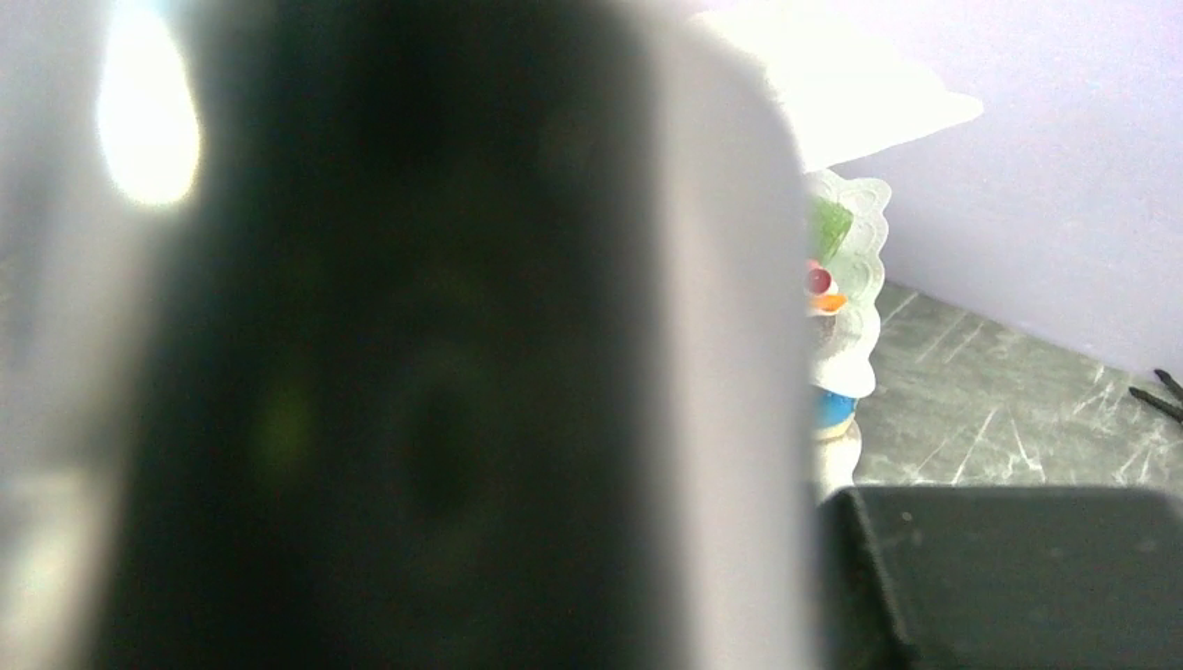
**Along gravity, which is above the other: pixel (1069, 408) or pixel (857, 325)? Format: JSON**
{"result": "pixel (857, 325)"}

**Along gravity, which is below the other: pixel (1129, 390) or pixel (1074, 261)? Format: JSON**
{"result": "pixel (1129, 390)"}

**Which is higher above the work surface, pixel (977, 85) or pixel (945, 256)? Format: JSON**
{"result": "pixel (977, 85)"}

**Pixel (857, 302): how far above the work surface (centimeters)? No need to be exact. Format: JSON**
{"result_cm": 14}

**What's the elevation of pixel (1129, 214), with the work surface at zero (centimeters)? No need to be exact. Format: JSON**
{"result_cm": 13}

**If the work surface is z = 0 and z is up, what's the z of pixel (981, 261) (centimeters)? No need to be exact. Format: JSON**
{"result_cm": 5}

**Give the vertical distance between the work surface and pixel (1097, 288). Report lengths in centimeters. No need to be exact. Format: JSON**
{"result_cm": 6}

